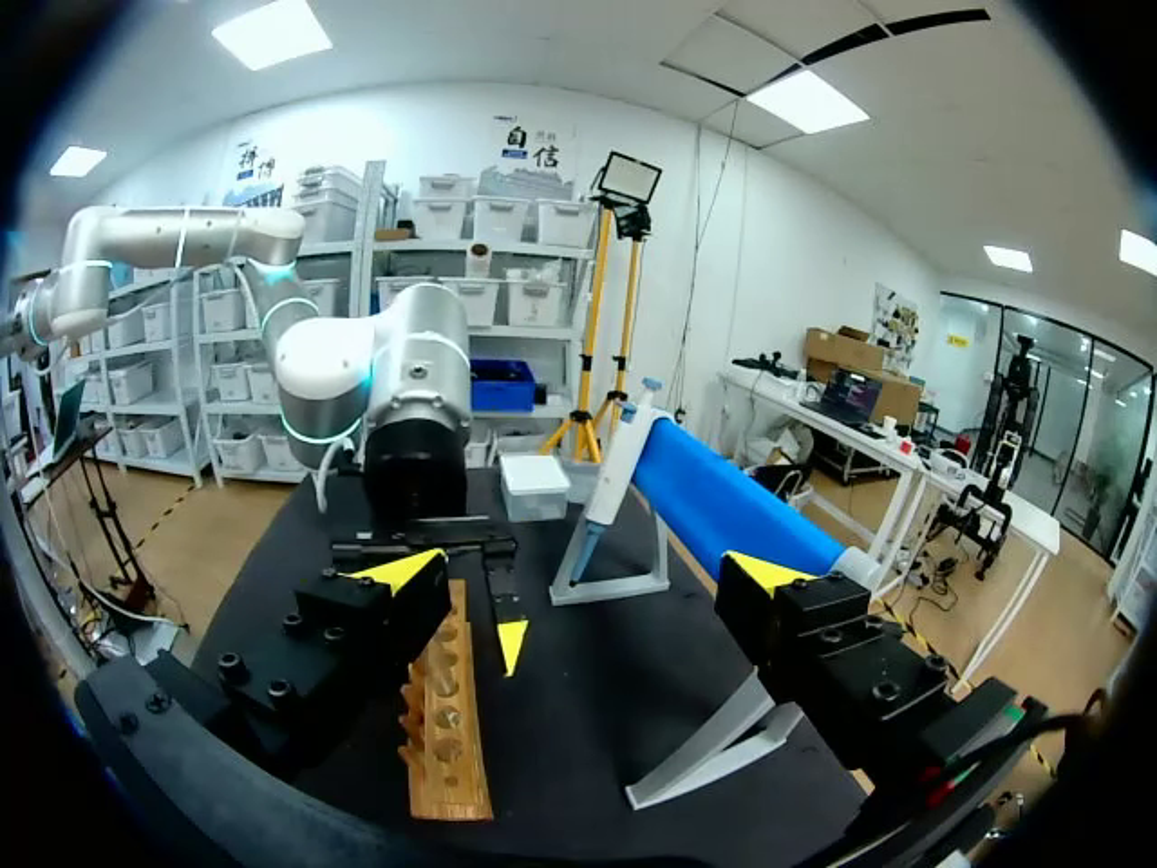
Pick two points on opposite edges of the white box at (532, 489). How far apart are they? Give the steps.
Actual size ≈ 10.7 cm
Edges: (503, 489), (568, 489)
Size in pixels = 568 − 503 = 65 px
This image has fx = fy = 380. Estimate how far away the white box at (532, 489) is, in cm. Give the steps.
Distance from the camera = focal length × actual size ÷ size in pixels = 380 × 10.7 ÷ 65 = 62.6 cm
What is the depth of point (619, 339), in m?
2.46
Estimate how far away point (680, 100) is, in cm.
182.1
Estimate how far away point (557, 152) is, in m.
1.99
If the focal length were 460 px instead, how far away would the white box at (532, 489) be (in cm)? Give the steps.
Distance from the camera = focal length × actual size ÷ size in pixels = 460 × 10.7 ÷ 65 = 75.7 cm
